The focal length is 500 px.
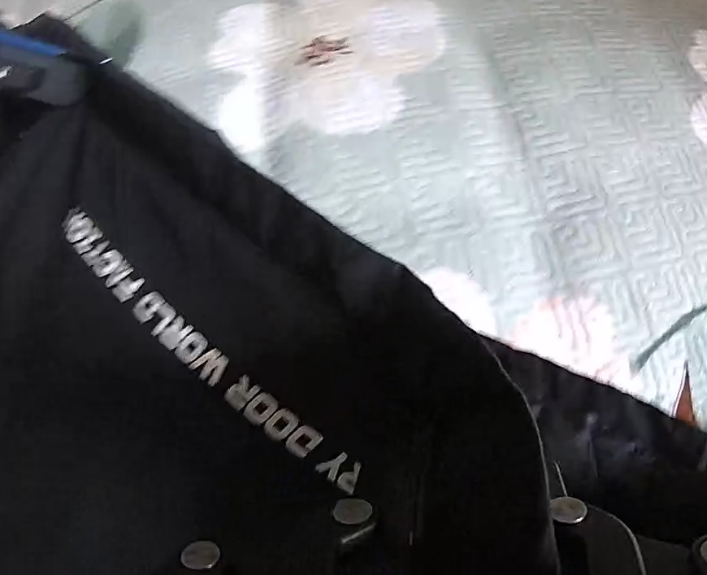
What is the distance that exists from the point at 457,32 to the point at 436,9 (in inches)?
1.28

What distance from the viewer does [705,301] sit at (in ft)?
0.868

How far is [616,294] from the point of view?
27.3cm

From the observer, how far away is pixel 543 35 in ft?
1.107

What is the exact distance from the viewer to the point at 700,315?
0.262 metres

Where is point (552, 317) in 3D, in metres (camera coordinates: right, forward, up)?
(0.115, 0.274, -0.018)

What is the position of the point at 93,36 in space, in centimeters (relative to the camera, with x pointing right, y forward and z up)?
(-26.6, 39.1, 23.4)

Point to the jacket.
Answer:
[203,362]

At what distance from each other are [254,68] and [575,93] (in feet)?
0.791

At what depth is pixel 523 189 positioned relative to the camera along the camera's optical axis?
0.299 meters

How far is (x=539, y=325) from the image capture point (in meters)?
0.273

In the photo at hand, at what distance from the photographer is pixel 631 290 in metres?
0.273

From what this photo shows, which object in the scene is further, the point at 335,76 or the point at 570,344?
the point at 335,76

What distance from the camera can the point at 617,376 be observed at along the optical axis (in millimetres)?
259

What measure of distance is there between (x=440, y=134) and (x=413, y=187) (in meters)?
0.044

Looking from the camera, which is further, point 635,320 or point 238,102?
point 238,102

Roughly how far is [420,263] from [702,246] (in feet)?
0.637
